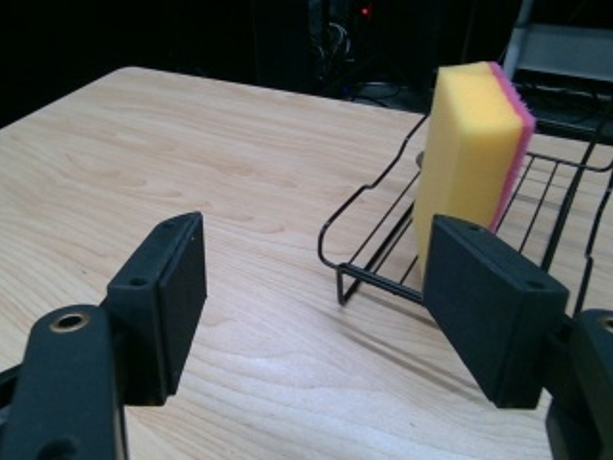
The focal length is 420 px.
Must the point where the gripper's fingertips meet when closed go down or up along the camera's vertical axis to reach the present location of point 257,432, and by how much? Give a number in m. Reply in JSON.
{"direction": "down", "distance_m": 0.107}

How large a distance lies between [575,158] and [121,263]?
42.0cm

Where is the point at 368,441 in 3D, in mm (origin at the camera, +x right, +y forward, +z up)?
(33, 225, -113)

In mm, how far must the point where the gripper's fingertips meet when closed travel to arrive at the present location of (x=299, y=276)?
203

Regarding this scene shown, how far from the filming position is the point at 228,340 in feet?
0.907

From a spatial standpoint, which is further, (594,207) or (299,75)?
(299,75)

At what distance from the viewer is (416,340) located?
268 mm

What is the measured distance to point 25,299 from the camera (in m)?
0.314

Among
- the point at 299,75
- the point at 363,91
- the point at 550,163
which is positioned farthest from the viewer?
the point at 363,91

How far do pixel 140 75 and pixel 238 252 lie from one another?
452 millimetres

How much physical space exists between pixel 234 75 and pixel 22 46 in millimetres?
745

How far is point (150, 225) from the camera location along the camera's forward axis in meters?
0.371

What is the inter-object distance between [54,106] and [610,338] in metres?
0.693

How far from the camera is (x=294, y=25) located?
1.421 m

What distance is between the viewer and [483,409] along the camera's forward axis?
234mm

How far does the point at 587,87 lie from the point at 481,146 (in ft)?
6.360

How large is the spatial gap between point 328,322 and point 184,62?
4.902 ft

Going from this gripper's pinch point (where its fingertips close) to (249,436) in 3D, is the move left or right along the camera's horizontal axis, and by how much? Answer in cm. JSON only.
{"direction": "left", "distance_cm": 3.3}

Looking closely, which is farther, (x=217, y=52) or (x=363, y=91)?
(x=363, y=91)

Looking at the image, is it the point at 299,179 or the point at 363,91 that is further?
the point at 363,91

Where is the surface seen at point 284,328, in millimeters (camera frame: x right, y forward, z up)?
(-15, 281, -67)

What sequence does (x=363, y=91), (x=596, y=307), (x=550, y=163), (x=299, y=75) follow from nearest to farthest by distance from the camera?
(x=596, y=307), (x=550, y=163), (x=299, y=75), (x=363, y=91)

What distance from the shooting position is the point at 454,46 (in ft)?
5.593

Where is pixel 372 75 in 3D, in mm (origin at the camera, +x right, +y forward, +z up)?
(295, 1899, 696)

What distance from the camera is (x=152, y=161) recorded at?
0.450m

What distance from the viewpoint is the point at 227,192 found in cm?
39.8

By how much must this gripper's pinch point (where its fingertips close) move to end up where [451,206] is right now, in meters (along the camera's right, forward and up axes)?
(0.069, 0.096, 0.018)
